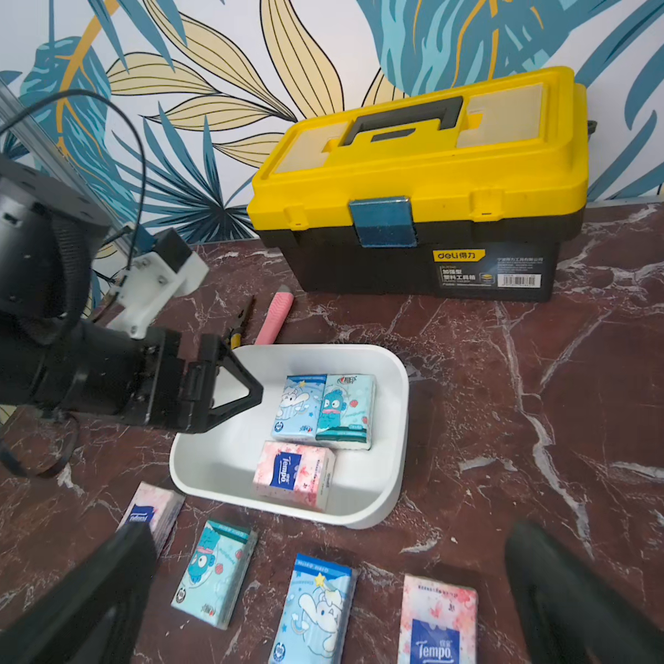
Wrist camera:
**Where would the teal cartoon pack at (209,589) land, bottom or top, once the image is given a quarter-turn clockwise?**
top

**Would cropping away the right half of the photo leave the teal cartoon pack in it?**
yes

